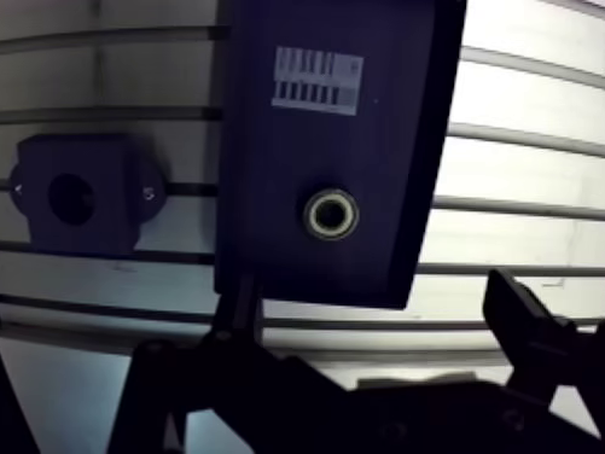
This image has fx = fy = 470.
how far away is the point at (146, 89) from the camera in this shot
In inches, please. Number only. 10.5
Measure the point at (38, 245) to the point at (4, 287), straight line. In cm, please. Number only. 8.5
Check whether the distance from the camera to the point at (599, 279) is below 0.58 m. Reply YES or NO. YES.
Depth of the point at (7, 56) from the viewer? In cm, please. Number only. 25.0
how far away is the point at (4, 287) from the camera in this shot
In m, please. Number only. 0.320
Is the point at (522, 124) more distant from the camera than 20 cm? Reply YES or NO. YES.
